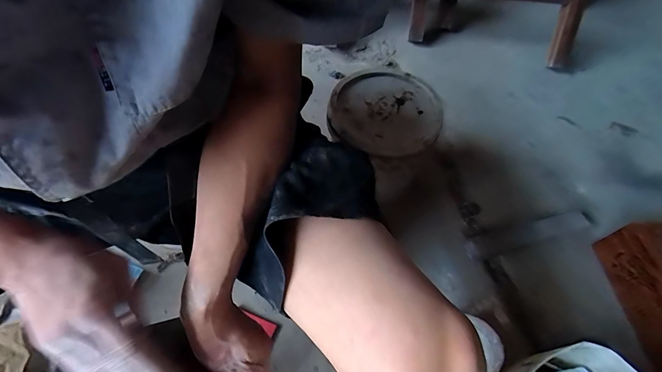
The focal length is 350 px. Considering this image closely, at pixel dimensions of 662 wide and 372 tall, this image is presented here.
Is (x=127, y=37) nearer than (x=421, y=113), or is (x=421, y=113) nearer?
(x=127, y=37)

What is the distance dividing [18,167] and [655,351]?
780 millimetres

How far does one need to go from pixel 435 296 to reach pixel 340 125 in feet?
1.09

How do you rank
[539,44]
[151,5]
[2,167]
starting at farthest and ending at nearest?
[539,44] > [2,167] > [151,5]

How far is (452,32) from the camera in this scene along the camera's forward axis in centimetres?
94.4

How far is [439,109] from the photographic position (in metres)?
0.57

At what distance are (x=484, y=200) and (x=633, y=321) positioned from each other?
0.29 meters

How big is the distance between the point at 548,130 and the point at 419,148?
0.55 metres

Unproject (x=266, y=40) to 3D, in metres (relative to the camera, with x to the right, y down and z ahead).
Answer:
(-0.051, -0.116, 0.280)

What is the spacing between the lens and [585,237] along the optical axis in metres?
0.62

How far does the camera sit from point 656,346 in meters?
0.52

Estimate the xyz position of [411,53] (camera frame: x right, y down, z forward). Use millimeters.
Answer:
(219, -360, 953)

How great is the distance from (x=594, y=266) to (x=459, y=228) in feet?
0.76

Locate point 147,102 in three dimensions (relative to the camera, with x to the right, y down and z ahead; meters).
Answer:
(-0.110, -0.050, 0.211)

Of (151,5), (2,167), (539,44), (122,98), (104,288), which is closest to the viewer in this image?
(151,5)

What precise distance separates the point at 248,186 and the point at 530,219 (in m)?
0.55

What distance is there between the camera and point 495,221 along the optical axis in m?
0.66

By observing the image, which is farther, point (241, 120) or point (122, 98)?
point (241, 120)

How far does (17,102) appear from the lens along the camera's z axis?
186 millimetres

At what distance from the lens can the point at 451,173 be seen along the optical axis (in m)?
0.75

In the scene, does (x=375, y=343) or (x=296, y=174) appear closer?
(x=375, y=343)

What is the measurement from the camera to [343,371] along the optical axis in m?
0.31

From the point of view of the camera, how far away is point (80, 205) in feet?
1.24
